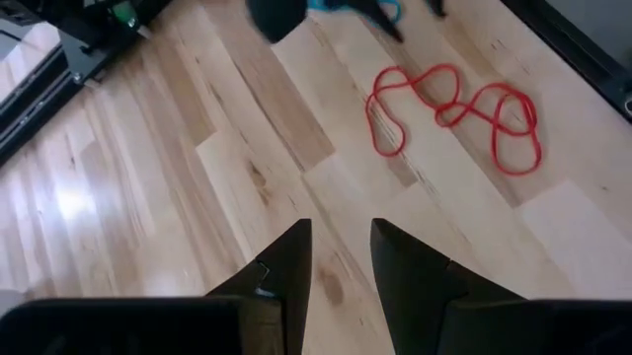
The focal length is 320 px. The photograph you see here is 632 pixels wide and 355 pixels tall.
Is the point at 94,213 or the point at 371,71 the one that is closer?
the point at 371,71

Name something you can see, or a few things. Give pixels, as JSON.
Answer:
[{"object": "red bands", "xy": [454, 112]}]

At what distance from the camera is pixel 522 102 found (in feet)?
0.80

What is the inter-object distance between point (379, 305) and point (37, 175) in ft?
1.68

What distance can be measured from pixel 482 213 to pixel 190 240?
0.28 m

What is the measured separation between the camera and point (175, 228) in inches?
13.83

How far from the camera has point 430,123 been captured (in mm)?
268

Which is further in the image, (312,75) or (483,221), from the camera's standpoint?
(312,75)

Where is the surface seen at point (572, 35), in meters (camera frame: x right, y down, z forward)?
(0.191, -0.109, 0.238)

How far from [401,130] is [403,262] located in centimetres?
21.5

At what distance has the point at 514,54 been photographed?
9.88 inches

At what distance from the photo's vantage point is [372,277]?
0.27 m

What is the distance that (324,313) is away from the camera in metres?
0.28

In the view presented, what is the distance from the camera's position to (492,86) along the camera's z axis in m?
0.25

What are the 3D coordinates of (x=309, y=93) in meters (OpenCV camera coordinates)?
(-0.009, -0.086, 0.315)

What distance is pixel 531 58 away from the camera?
24.6cm

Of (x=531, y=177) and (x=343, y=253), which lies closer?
(x=531, y=177)

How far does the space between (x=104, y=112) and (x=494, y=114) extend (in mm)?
464
